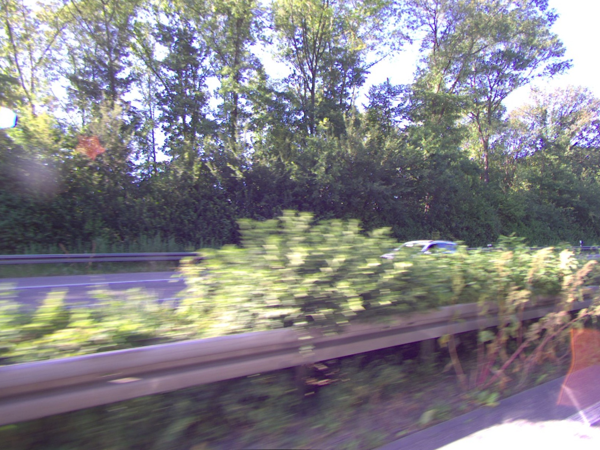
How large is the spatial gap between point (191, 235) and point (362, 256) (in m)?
16.4

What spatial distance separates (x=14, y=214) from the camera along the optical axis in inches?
554

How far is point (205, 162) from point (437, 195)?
17996mm

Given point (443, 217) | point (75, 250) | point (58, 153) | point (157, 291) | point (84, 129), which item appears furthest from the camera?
point (443, 217)

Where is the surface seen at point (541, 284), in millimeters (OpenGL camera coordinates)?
(2993, -715, -4728)

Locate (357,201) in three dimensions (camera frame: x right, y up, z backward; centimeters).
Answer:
(379, 148, -2466)

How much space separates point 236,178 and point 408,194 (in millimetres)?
14780

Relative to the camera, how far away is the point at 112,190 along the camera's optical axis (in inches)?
691

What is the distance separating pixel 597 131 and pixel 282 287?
8635 cm

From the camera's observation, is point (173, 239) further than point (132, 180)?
No

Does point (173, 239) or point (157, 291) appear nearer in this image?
point (157, 291)

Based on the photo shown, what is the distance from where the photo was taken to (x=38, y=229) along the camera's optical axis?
14.7 metres

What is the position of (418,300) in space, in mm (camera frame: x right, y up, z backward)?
(1009, -623, -3211)

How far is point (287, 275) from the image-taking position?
9.29 feet

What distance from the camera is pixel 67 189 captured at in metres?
16.0

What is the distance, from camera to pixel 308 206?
2230cm

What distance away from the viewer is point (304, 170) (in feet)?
75.1

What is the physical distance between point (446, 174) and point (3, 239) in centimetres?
2593

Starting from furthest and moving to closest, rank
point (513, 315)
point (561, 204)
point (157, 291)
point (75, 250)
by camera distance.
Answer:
1. point (561, 204)
2. point (75, 250)
3. point (157, 291)
4. point (513, 315)

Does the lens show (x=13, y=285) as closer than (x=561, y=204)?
Yes

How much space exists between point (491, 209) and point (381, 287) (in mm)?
35662

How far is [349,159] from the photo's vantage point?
2515 cm

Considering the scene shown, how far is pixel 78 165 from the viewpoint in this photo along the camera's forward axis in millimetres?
18589
